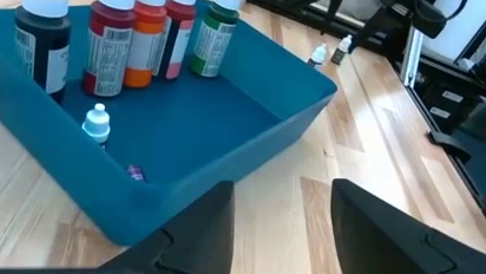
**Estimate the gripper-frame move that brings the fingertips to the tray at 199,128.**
The gripper should go 6.0 cm left, 6.4 cm down and 24.3 cm forward.

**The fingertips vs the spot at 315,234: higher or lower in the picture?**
The fingertips are higher in the picture.

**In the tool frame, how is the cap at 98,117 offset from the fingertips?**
The hand-frame displacement from the fingertips to the cap at 98,117 is 11.2 cm left, 2.1 cm down and 14.3 cm forward.

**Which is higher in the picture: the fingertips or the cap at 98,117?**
The cap at 98,117 is higher in the picture.

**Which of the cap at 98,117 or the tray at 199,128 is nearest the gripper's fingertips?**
I'd say the cap.

